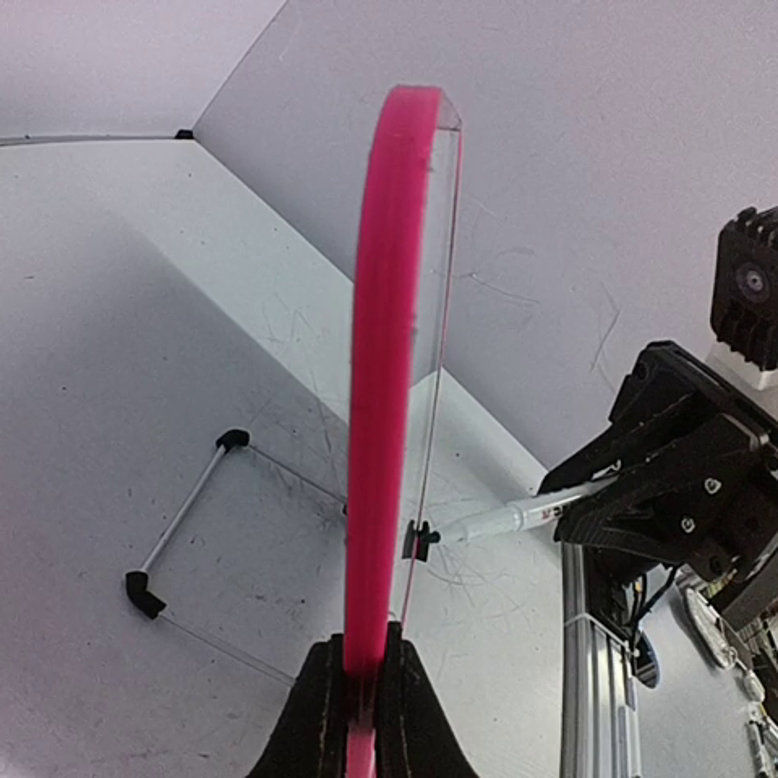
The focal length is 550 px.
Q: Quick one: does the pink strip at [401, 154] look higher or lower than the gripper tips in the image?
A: higher
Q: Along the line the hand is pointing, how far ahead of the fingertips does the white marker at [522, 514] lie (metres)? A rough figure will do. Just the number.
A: 0.07
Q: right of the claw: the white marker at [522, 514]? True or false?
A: true
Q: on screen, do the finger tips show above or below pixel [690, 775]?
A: above
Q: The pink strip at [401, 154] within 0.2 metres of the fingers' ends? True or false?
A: true
